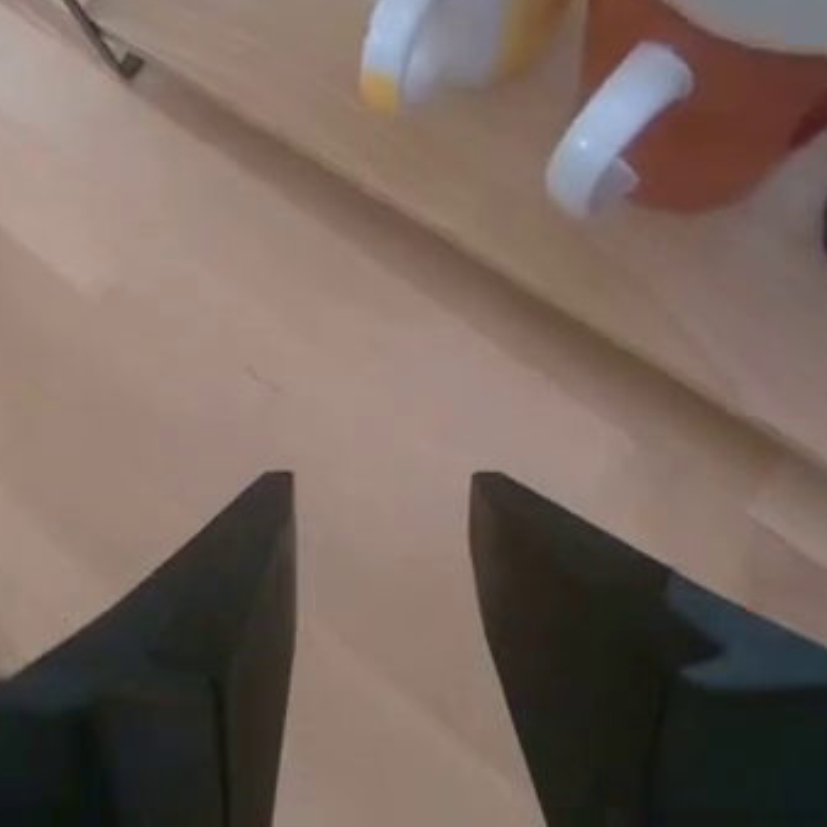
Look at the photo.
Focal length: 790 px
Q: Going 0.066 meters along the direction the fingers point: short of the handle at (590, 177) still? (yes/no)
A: yes
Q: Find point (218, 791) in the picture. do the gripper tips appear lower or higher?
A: In the picture, the gripper tips appear higher than point (218, 791).
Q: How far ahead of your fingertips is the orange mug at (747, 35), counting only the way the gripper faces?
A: For the fingertips to be even with the orange mug at (747, 35), the arm must advance 0.107 meters.
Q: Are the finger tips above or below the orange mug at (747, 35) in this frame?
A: In the frame, the finger tips are below the orange mug at (747, 35).
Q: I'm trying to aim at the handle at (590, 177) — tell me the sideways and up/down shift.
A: To point right at the handle at (590, 177), I need to shift 0.065 meters right and 0.034 meters up.
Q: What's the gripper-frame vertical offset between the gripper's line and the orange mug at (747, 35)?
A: Seen from the wrist camera, the orange mug at (747, 35) sits off the gripper axis vertically, at 0.069 meters up.
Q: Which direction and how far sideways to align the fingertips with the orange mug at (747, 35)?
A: Measured sideways from the fingers, the position of the orange mug at (747, 35) is 0.092 meters right.
